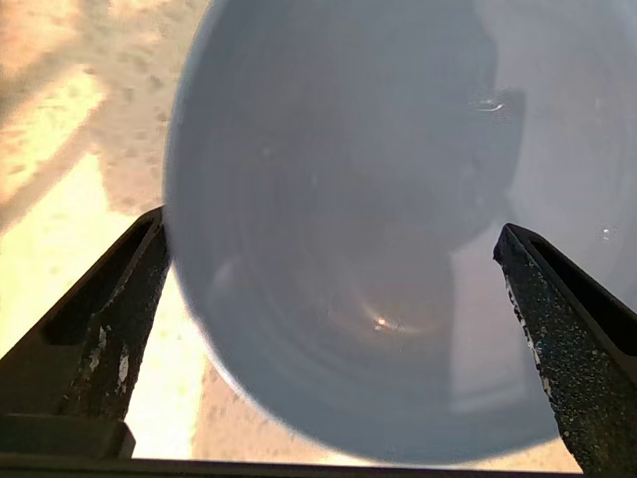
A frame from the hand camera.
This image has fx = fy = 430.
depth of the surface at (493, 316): 6.8 in
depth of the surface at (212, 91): 4.9 in
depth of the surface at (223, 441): 7.1 in
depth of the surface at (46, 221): 5.4 in
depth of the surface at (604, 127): 6.3 in
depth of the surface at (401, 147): 6.0 in
